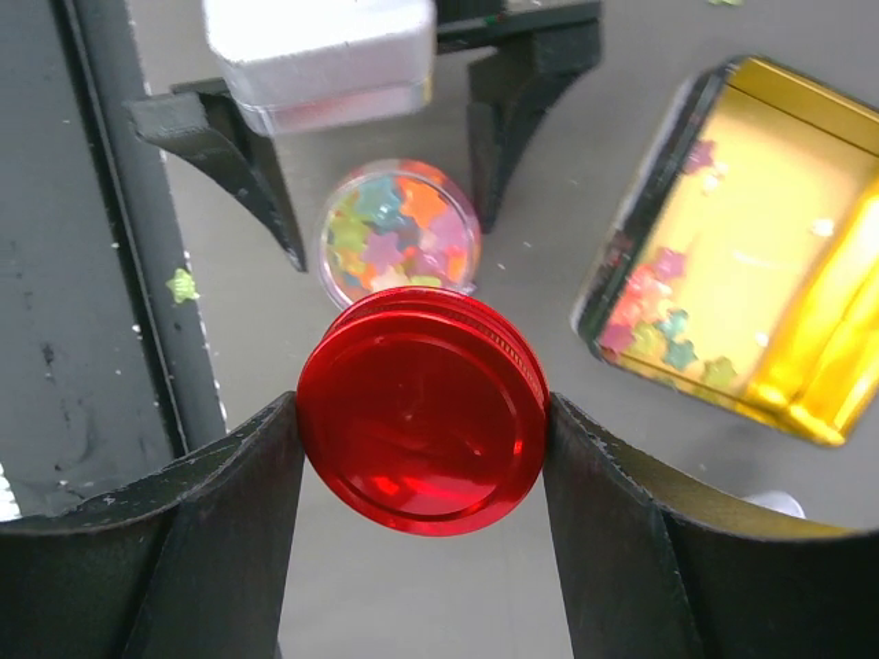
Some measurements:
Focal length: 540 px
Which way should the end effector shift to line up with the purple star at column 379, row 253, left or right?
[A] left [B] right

[A]

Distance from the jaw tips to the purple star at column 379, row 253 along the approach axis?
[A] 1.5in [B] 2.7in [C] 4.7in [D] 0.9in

[C]

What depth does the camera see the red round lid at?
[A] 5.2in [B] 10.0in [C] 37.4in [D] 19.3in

[A]

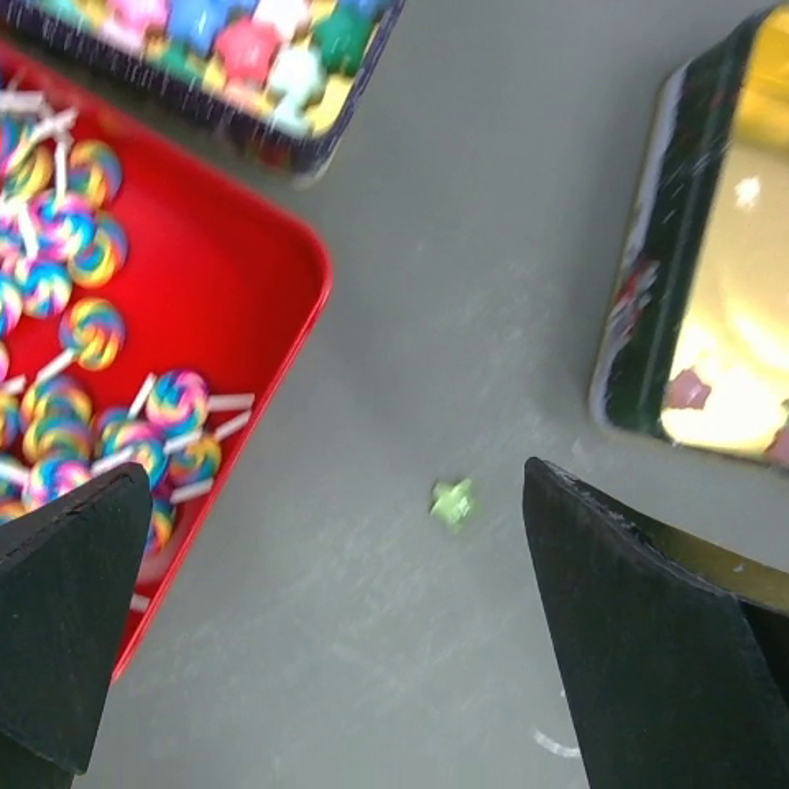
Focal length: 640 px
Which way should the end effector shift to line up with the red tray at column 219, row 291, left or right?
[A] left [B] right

[A]

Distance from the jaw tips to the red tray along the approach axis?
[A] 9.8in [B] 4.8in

[B]

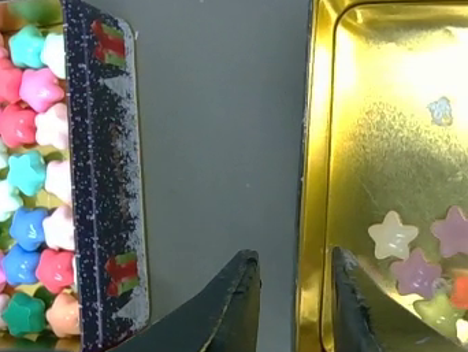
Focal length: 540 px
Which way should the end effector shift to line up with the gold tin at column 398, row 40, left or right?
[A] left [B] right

[B]

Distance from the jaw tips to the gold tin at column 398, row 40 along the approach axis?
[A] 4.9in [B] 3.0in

[A]

